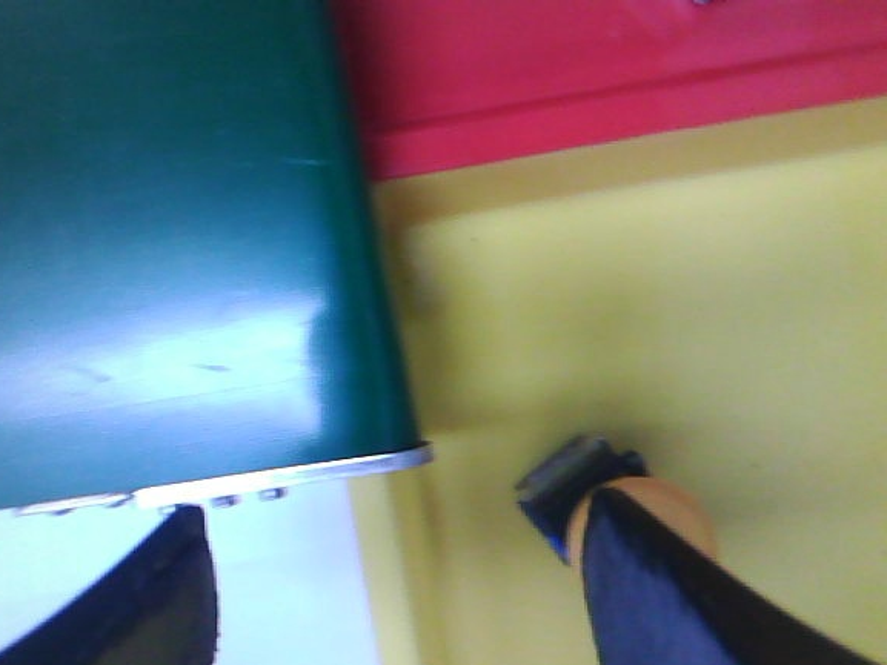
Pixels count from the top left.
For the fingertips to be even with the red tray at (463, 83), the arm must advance 18.3 cm.
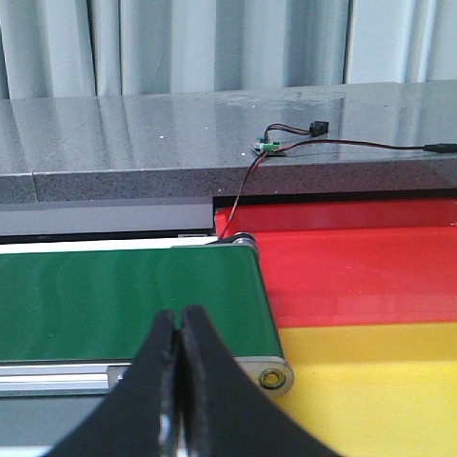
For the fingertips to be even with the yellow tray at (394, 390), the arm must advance 18.3 cm.
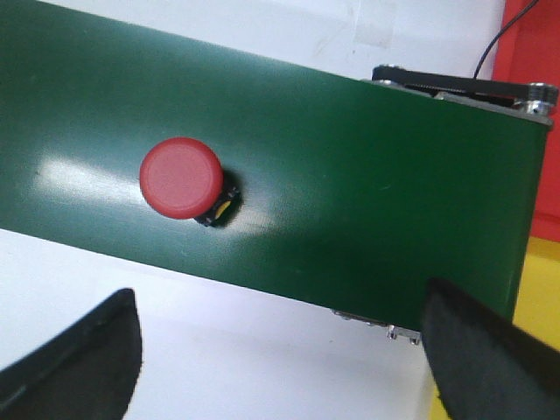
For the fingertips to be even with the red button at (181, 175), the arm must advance 8.5 cm.
